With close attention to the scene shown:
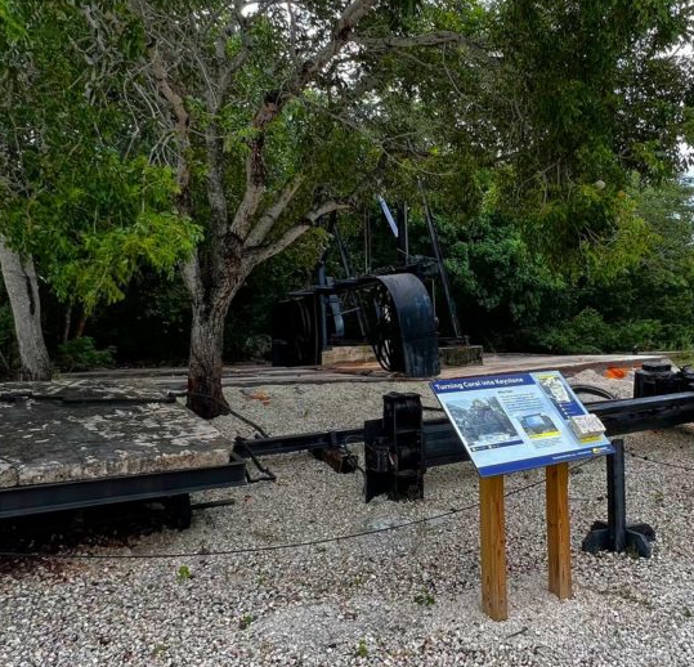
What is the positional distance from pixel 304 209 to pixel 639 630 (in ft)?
20.9

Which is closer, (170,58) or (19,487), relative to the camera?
(19,487)

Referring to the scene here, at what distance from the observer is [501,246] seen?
580 inches

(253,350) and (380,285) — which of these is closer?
(380,285)

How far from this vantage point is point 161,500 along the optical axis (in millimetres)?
3971

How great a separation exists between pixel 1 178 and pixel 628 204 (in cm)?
454

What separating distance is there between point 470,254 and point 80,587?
1282 cm

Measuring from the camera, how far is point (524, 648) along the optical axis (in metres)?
2.37

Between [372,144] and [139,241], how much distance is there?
12.9 ft

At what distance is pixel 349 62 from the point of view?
688cm

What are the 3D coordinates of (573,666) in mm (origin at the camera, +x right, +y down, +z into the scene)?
(853, 1252, 2233)

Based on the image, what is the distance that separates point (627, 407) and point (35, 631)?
12.8 ft

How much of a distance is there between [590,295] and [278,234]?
38.8ft

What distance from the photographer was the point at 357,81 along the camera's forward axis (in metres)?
6.95

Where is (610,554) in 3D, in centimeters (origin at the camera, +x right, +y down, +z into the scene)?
(146, 122, 328)

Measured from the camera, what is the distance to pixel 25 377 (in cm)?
717

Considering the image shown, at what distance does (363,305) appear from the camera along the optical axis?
489 inches

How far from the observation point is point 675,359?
539 inches

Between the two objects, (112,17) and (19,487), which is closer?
(19,487)

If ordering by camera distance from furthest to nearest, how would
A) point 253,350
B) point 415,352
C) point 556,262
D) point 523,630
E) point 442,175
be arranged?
point 253,350 → point 415,352 → point 442,175 → point 556,262 → point 523,630

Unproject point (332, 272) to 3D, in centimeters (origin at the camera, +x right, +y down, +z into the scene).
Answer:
(-33, -151, 1508)

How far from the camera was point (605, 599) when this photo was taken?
274 centimetres

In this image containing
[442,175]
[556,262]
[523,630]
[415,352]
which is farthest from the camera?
[415,352]
